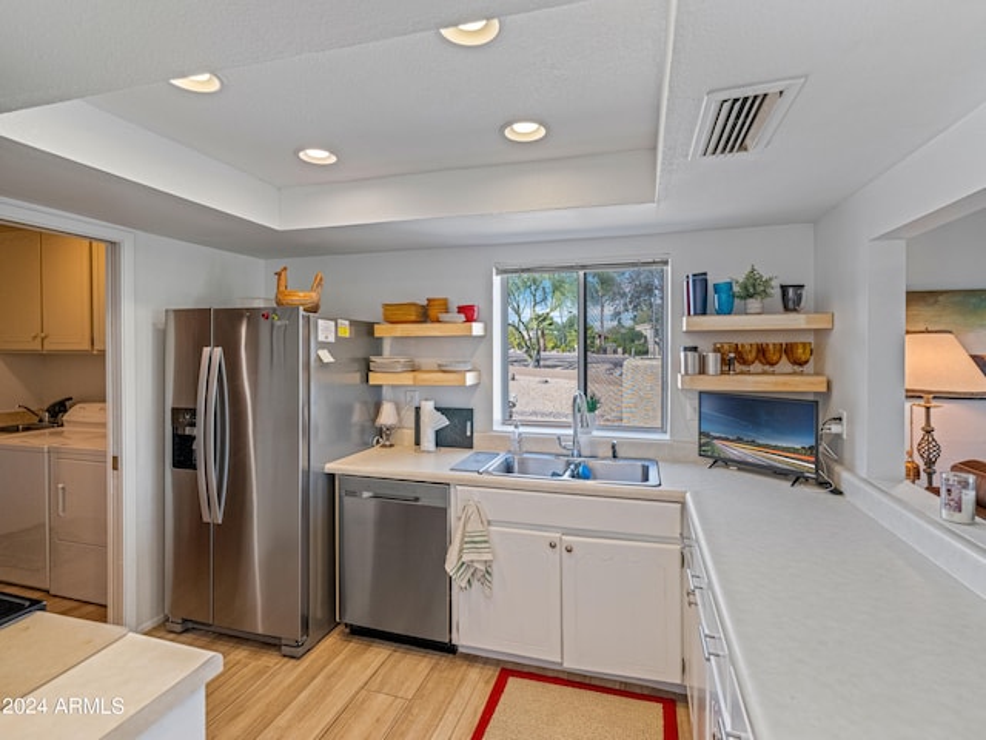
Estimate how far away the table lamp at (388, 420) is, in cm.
308.6
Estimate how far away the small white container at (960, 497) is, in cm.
147.3
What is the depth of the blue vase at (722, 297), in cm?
243.4
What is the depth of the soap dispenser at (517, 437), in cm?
287.1
